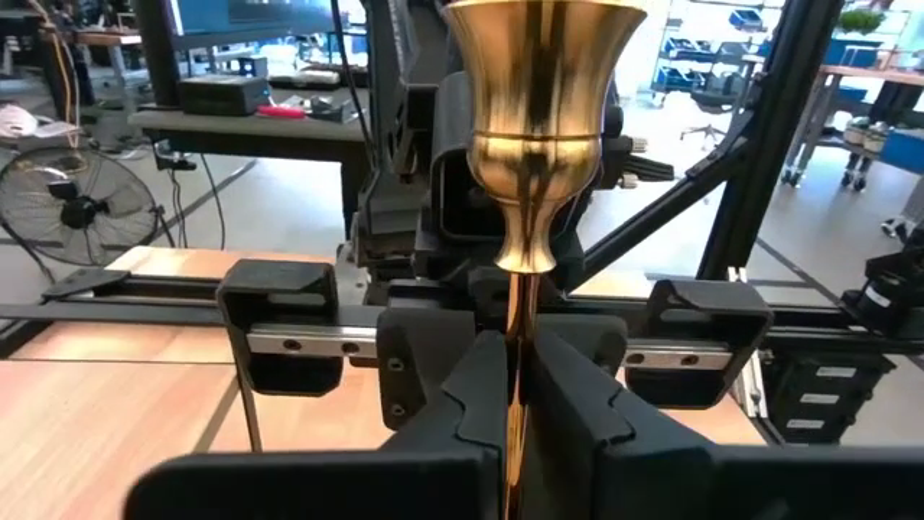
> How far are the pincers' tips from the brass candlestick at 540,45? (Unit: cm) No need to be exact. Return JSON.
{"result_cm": 6}
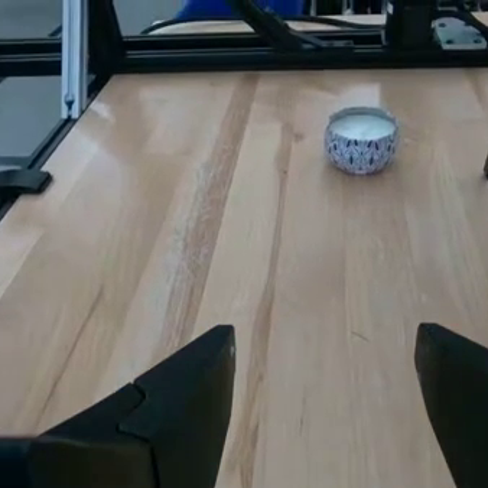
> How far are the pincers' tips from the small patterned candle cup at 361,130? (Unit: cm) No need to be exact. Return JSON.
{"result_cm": 31}
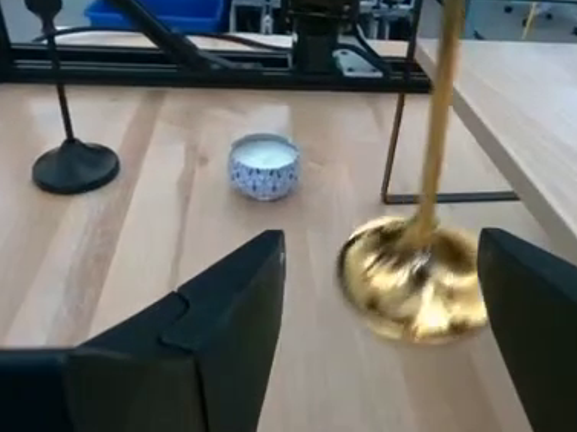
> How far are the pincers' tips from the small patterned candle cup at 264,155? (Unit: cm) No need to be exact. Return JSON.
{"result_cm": 32}
